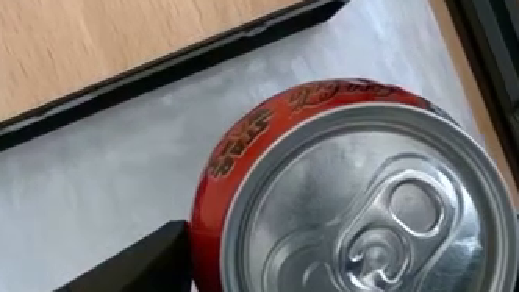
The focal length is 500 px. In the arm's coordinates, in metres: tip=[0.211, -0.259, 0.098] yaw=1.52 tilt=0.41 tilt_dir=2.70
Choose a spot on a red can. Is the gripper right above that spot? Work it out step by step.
Red can: pixel (352, 252)
Where the gripper would land: (344, 249)
Offset right in the picture ~ -0.003 m
Offset up in the picture ~ 0.002 m
Picture right, in the arm's axes = (cos(yaw), sin(yaw)) = (cos(1.52), sin(1.52)) = (0.051, 0.999)
Picture up, in the arm's axes = (-sin(yaw), cos(yaw)) = (-0.999, 0.051)
Move = offset right * picture right + offset up * picture up = -0.003 * (0.051, 0.999) + 0.002 * (-0.999, 0.051) = (-0.002, -0.003) m
Goal = tip + move = (0.211, -0.259) + (-0.002, -0.003) = (0.209, -0.262) m
Distance to move = sqrt((-0.002)**2 + (-0.003)**2) = 0.004 m
Lined up (within 0.02 m)? 0.004 < 0.02, so yes
